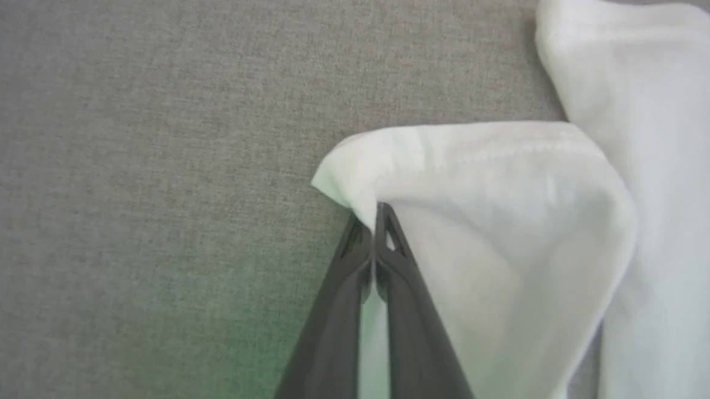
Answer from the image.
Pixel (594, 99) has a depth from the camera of 10.9 cm.
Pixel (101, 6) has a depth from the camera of 12.4 cm.
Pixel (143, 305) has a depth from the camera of 11.3 cm.
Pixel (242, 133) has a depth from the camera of 11.6 cm.
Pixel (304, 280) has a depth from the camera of 10.9 cm.
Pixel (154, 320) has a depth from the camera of 11.2 cm.
